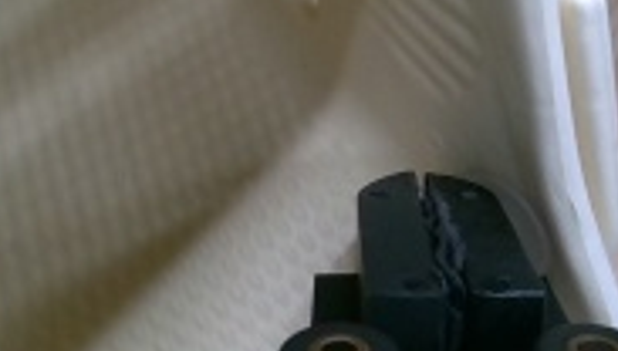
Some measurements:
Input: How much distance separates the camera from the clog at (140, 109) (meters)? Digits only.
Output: 0.146
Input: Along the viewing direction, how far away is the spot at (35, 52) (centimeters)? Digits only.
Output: 14.4
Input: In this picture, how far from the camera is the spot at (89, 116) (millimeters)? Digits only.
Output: 143
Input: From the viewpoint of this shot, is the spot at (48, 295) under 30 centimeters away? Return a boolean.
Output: true
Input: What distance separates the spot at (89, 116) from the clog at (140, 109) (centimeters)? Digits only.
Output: 1.0
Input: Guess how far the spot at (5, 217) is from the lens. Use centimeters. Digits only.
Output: 13.3
